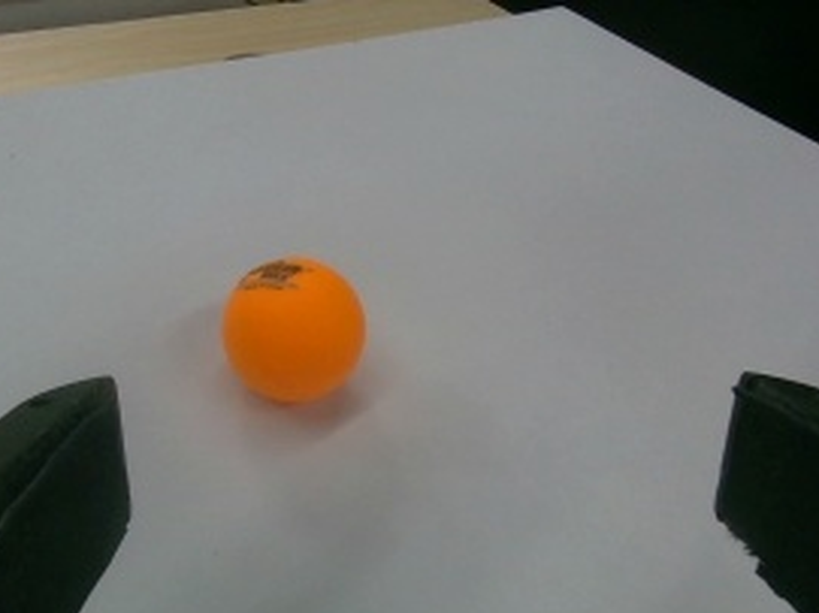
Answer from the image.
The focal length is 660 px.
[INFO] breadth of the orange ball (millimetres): 37
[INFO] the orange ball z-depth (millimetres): 168
